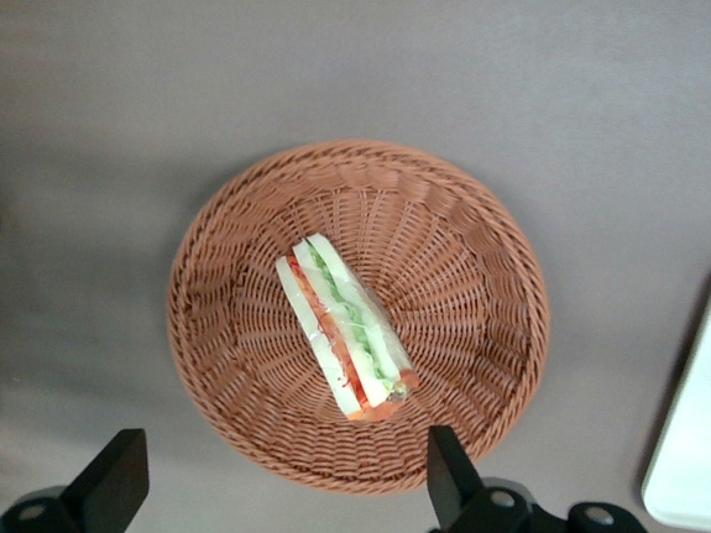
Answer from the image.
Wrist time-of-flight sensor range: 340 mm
Compute the depth of the sandwich at (341, 325) in camera coordinates. [cm] 32.5
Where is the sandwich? In the basket
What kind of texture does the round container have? Woven wicker texture
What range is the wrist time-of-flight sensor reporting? 340 mm
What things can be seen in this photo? Basket, sandwich, black gripper fingers, and part of a pale object at the right edge
